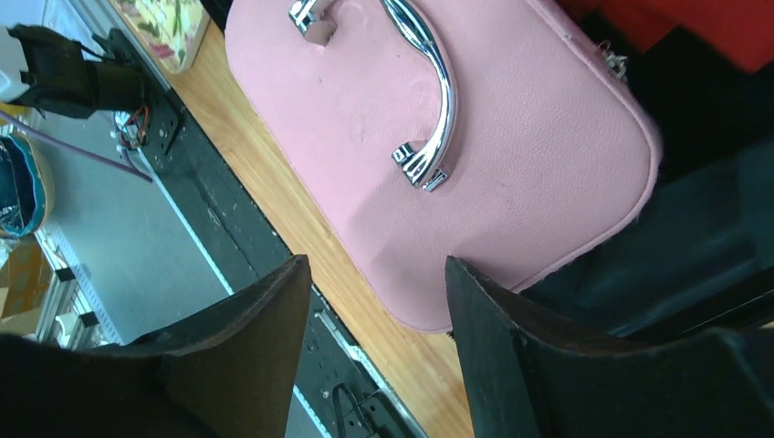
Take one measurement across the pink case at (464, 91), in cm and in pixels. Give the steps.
Real size ≈ 12.4 cm
Endpoints: (309, 191), (572, 22)
Size in the image = √((572 − 309)² + (191 − 22)²) = 313 px
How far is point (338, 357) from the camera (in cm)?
42.8
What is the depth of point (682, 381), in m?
0.039
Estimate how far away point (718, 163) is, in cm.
18.4
